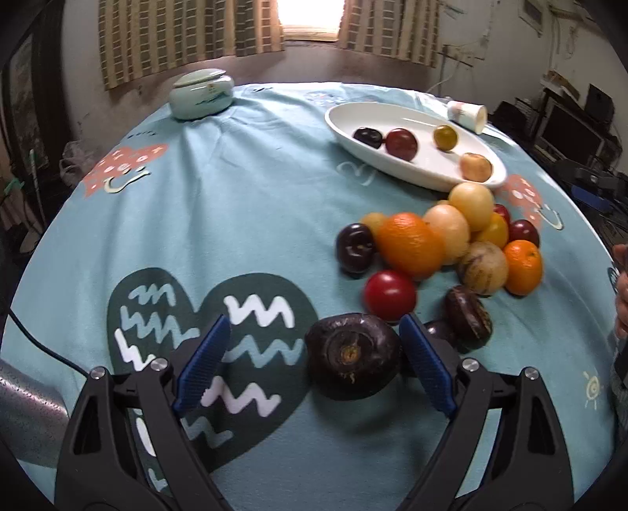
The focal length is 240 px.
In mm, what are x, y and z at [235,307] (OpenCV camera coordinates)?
(-48, 36, 138)

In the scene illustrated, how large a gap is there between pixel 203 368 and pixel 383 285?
0.10m

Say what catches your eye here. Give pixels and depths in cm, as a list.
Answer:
- dark fruit (353, 360): 9.3 cm

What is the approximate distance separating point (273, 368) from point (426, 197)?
20.5cm

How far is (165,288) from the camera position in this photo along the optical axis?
139 mm

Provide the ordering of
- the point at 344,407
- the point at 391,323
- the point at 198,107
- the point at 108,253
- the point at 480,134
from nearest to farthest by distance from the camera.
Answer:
the point at 344,407, the point at 391,323, the point at 108,253, the point at 198,107, the point at 480,134

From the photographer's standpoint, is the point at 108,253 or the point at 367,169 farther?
the point at 367,169

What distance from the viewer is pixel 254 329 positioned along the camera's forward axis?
130 mm

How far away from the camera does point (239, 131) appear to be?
304mm

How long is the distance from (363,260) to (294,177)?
125mm

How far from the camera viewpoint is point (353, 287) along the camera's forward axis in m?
0.15

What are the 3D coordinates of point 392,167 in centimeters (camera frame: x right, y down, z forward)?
(7.4, -7.6, 21.0)

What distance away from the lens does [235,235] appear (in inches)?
6.96

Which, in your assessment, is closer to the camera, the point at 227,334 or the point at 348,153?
the point at 227,334

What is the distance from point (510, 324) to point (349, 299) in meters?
0.13

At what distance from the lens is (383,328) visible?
10.1 cm

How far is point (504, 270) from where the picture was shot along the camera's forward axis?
134mm

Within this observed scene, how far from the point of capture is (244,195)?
0.685 ft
